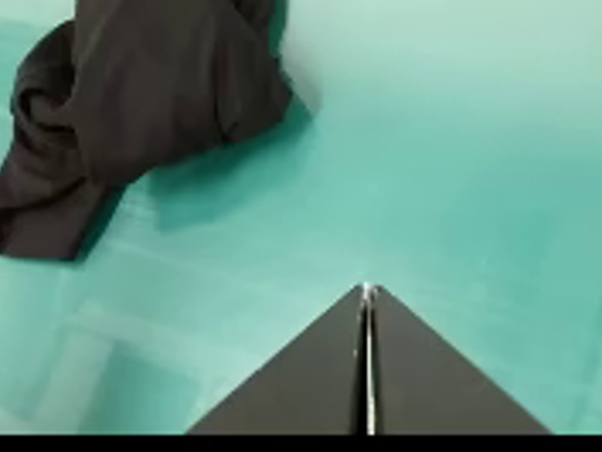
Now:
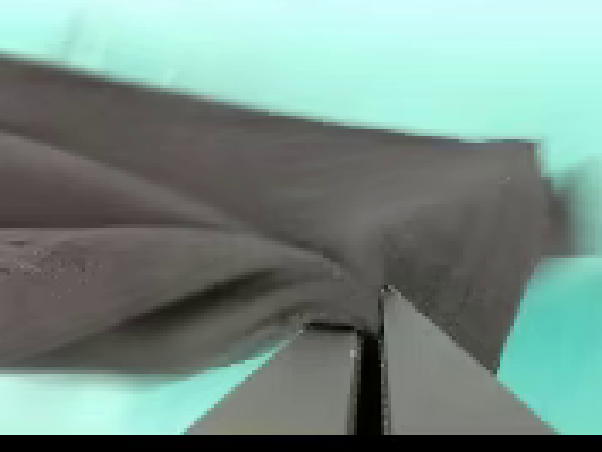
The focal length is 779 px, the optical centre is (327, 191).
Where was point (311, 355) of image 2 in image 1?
on the gripper
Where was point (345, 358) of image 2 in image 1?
on the gripper
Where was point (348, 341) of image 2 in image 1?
on the gripper
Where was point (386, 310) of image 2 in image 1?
on the gripper
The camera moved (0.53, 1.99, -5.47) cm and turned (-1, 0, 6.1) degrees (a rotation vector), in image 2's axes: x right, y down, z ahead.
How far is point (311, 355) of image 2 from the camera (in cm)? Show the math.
In image 1: it moves with the camera, so can't triangulate
Depth ≈ 12.8 cm
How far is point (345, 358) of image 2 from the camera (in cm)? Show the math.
In image 1: it moves with the camera, so can't triangulate
Depth ≈ 12.9 cm
